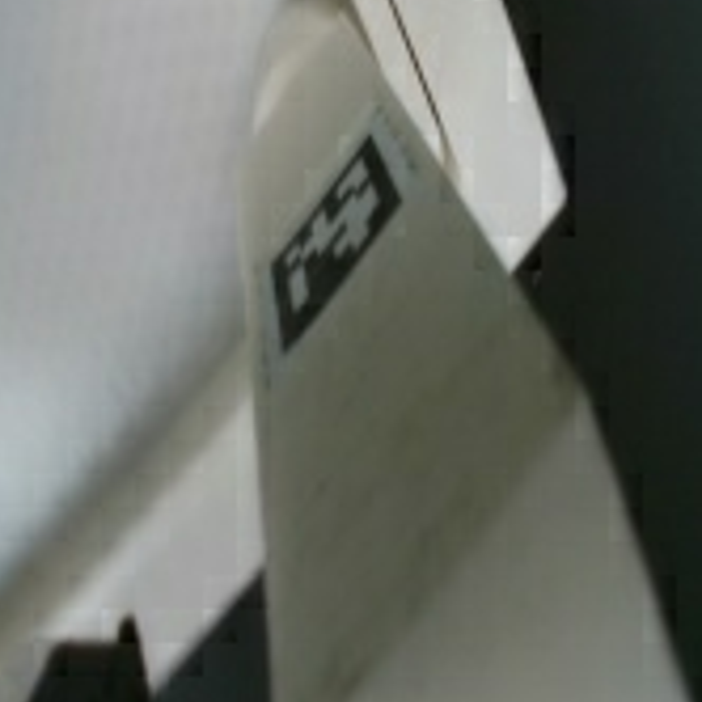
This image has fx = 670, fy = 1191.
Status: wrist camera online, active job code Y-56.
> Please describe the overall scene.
A pale, tapered piece with a small label fills the middle of a blurry close-up. Other pale parts sit behind it and a smooth, light surface takes up the left side. The background on the right is very dark.
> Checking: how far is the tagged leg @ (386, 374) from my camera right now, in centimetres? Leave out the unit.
7.3
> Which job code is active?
The active job code is Y-56.
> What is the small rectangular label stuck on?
The label is on the pale, tapered piece in the middle of the view.
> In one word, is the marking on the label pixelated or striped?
Pixelated
